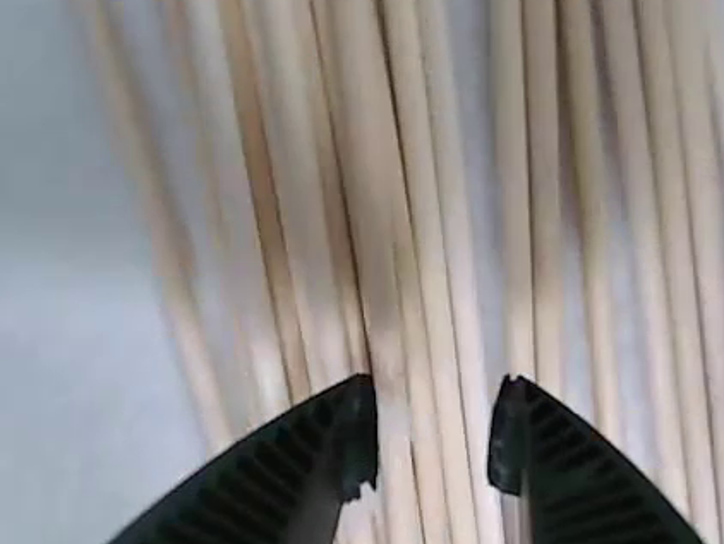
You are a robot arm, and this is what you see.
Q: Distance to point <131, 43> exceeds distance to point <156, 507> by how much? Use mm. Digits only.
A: 39
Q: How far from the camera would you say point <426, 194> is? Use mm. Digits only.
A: 145
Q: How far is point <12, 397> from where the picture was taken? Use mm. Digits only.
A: 149
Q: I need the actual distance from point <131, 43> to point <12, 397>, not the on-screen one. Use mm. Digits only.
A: 69
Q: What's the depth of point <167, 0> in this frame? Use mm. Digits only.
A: 136
